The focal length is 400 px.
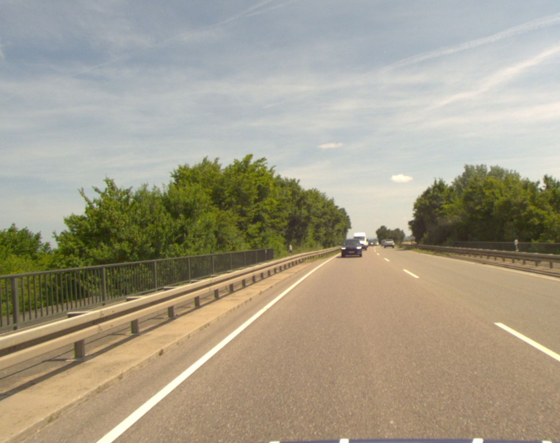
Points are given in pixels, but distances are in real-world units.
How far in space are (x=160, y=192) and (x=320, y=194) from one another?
104 feet

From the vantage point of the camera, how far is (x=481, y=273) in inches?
631

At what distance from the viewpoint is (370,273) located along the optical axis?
17700 mm

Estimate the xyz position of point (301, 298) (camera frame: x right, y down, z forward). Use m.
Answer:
(0.70, 2.23, 11.43)

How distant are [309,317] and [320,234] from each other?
43007mm

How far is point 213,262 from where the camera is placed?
56.0ft

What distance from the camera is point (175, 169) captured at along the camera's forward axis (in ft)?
103

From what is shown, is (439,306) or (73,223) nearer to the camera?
(439,306)

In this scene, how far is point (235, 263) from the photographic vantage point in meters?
20.0

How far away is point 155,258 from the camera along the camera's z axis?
19.9 m

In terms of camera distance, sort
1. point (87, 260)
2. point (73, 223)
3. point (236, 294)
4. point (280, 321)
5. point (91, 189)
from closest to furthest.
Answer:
1. point (280, 321)
2. point (236, 294)
3. point (87, 260)
4. point (73, 223)
5. point (91, 189)

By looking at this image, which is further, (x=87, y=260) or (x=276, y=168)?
(x=276, y=168)

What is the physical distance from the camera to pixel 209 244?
23078mm

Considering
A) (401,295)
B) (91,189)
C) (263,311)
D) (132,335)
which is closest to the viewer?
(132,335)

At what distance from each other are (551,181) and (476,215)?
6.46 metres

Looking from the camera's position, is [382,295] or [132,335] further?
[382,295]

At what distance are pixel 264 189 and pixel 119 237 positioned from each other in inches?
510

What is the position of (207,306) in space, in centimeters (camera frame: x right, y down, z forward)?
(-173, 215, 1029)

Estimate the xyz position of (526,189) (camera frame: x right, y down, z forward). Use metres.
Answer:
(20.77, -2.74, 30.45)

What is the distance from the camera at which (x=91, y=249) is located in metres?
19.4

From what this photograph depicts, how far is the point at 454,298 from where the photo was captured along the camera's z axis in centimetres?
964

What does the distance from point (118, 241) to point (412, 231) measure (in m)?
60.2

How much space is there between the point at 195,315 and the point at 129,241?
1272 centimetres
